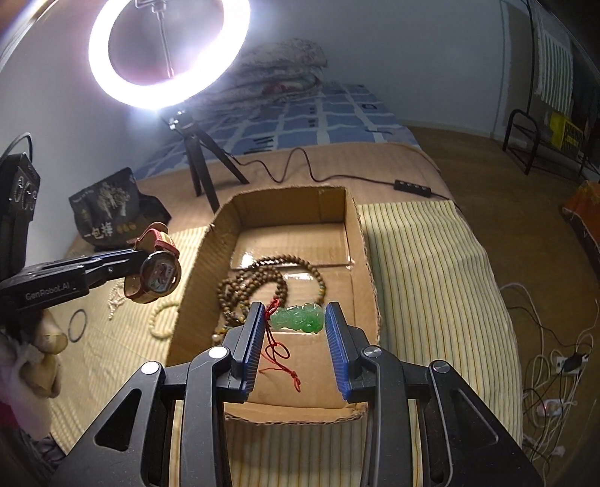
Could you estimate how far the surface at (x=327, y=206) is from the camera (centimeters)? Tell me briefly.

Looks like 30.5cm.

Along the viewing direction, how far away is the surface at (x=443, y=255) (centimeters)? Tell me briefly.

Approximately 25.4cm.

The surface at (x=401, y=212) closer than 70cm to the lens? Reply YES or NO.

YES.

how far away is the surface at (x=183, y=118) from the camera in this shot
Report lengths in centimeters. Tell me briefly.

Around 29.3cm.

i need the depth for the surface at (x=216, y=265)
Report lengths in centimeters. Answer in a sentence.

That's 27.1cm.

Pick the farther one: the surface at (x=461, y=89) or the surface at (x=366, y=237). Answer in a sentence.

The surface at (x=461, y=89) is deeper.

Could you tell me how far apart the surface at (x=183, y=118) and the surface at (x=366, y=237) really are (centimeters)? Answer in a sentence.

It comes to 33.3cm.

